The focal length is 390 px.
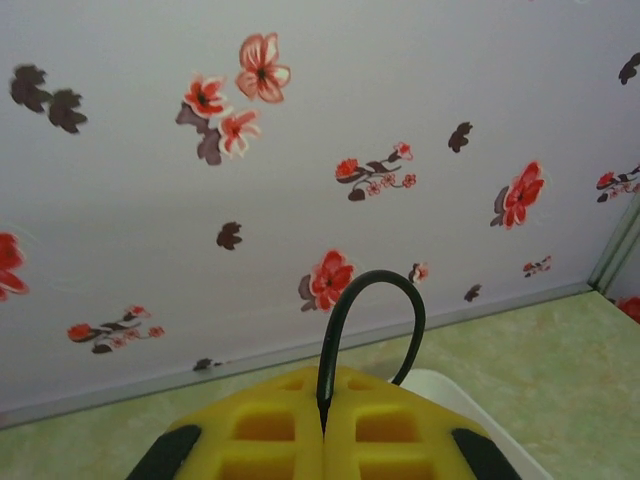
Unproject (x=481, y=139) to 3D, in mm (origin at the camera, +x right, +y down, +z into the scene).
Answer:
(222, -138, 539)

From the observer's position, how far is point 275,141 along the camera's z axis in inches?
17.82

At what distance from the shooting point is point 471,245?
0.651 metres

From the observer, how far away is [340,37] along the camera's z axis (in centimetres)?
41.3

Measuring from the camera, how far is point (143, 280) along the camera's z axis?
1.631ft

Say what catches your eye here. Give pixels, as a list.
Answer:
- black cable [327,365]

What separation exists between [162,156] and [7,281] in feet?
0.763

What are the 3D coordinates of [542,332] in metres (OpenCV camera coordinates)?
(0.386, 0.161, 0.676)

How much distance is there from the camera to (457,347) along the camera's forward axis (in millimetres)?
644

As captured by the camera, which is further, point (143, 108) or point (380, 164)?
point (380, 164)

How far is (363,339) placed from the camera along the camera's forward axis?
0.660m

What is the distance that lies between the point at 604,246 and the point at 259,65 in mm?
750

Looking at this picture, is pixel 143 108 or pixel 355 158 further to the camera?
pixel 355 158

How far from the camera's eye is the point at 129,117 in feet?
1.286

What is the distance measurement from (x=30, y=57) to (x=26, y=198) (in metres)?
0.141

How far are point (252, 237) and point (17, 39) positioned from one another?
0.300 meters

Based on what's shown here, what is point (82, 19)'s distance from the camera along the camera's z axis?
339 mm

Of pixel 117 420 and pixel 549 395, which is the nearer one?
pixel 117 420
